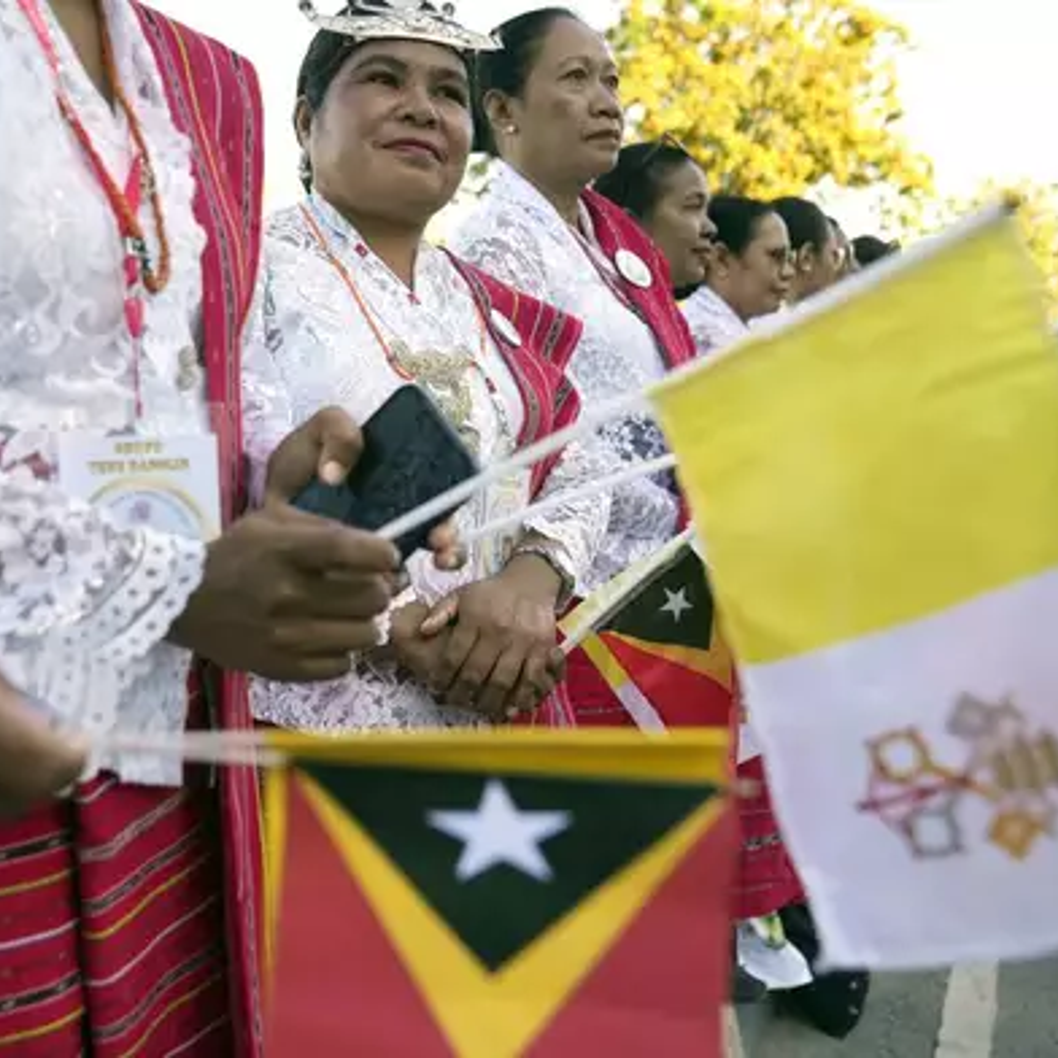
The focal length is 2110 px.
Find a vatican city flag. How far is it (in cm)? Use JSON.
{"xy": [940, 616], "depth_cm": 87.4}
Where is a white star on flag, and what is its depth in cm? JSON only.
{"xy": [500, 835], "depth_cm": 83.5}
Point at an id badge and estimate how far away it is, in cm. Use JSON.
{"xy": [147, 479], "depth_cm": 107.2}
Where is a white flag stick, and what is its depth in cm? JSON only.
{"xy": [511, 465], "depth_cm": 94.8}
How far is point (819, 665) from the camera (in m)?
0.899
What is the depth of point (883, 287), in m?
0.891
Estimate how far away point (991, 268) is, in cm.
87.4
